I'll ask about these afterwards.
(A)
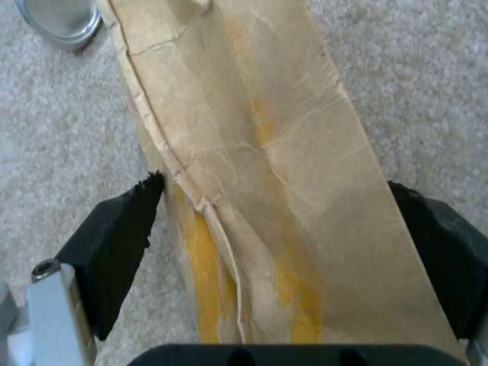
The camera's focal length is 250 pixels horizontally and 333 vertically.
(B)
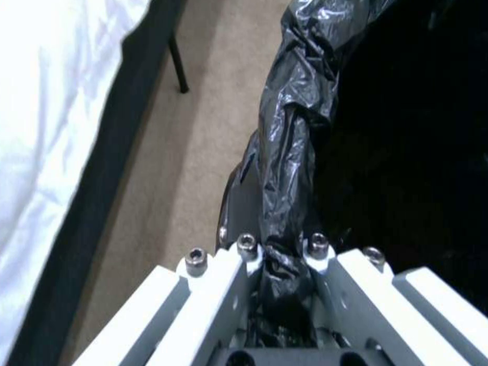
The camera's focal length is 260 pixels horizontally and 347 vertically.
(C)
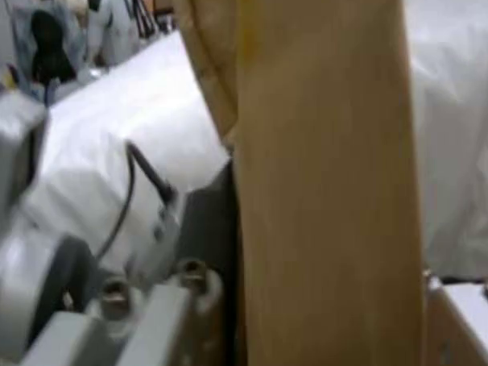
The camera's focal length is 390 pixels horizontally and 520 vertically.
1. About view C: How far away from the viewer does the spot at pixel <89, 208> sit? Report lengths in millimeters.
468
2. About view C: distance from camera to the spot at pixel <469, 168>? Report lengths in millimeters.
438
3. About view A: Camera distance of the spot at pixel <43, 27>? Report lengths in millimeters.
180
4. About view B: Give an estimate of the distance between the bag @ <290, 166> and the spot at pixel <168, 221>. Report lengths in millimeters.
525
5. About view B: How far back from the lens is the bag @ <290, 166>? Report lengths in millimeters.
102
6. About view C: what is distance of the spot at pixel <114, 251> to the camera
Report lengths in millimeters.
474
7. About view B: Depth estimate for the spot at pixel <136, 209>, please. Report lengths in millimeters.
601
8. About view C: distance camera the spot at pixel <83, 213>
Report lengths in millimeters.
469
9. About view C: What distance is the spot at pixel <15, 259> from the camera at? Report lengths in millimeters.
227
